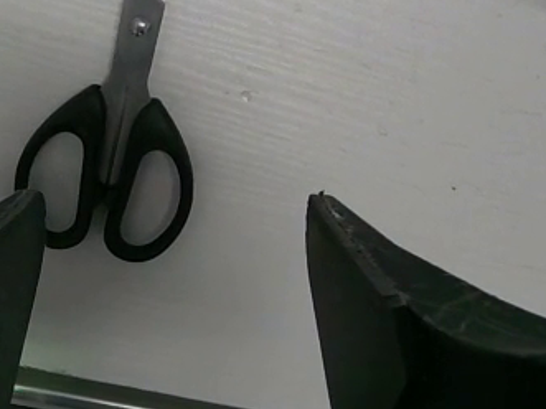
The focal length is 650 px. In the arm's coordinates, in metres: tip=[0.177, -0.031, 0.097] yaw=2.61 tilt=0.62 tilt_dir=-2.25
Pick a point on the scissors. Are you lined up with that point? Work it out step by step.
Scissors: pixel (121, 124)
Spot straight below the gripper: (157, 117)
Gap right in the picture ≈ -0.012 m
Gap up in the picture ≈ -0.003 m
Picture right, in the arm's axes = (cos(yaw), sin(yaw)) = (cos(2.61), sin(2.61)) = (-0.862, 0.507)
Picture up, in the arm's axes = (-sin(yaw), cos(yaw)) = (-0.507, -0.862)
Move = gap right × picture right + gap up × picture up = -0.012 × (-0.862, 0.507) + (-0.003) × (-0.507, -0.862) = (0.012, -0.003) m
Goal = tip + move = (0.177, -0.031) + (0.012, -0.003) = (0.189, -0.034) m
Length of the move = √(0.012² + (-0.003)²) = 0.012 m
Lined up (within 0.02 m)? 0.012 < 0.02, so yes
